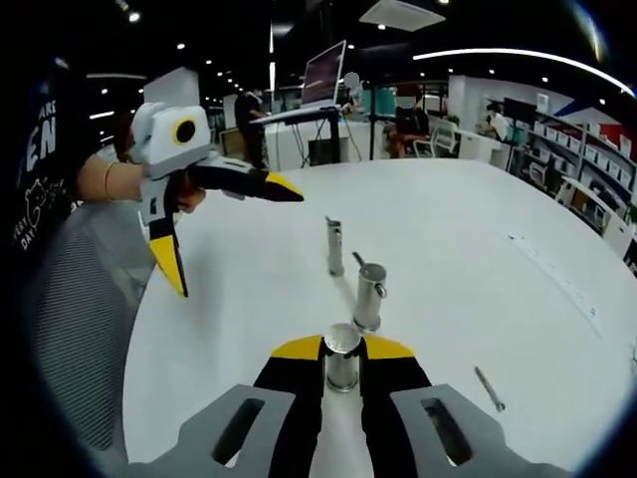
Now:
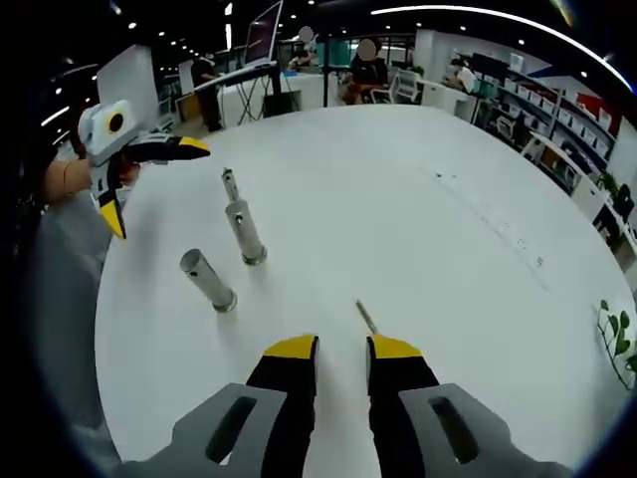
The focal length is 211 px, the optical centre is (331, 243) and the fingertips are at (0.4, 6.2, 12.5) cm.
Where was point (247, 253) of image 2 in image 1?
[360, 319]
